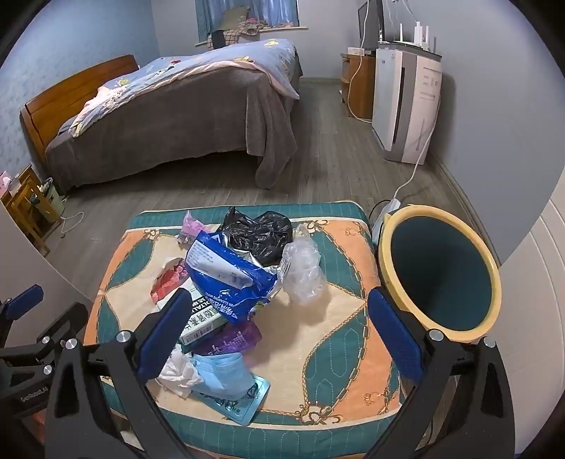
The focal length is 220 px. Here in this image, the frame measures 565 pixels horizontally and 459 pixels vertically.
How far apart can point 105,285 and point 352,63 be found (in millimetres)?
1682

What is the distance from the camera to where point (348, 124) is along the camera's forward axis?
1.30 m

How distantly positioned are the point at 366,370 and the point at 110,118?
132.1 centimetres

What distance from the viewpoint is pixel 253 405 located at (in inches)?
7.55

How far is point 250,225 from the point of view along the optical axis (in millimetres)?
346

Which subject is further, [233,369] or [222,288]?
[222,288]

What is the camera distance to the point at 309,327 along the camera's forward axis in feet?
0.86

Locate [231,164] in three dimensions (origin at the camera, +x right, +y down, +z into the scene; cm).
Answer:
(-23.5, -32.4, 101.0)

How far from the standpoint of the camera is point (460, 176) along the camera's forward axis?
0.66 m

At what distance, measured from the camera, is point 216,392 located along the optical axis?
0.603 feet

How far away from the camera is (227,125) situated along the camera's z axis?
71.9cm

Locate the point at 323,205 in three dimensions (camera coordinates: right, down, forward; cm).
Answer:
(8.2, -4.9, 40.1)

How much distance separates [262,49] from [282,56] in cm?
23.7

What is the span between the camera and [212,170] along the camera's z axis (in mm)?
993

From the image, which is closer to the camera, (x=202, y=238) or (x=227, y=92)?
(x=202, y=238)

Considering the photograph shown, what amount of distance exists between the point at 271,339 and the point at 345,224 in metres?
0.23

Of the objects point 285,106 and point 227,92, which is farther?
point 285,106

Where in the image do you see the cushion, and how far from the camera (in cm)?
[339,318], 26.3 cm
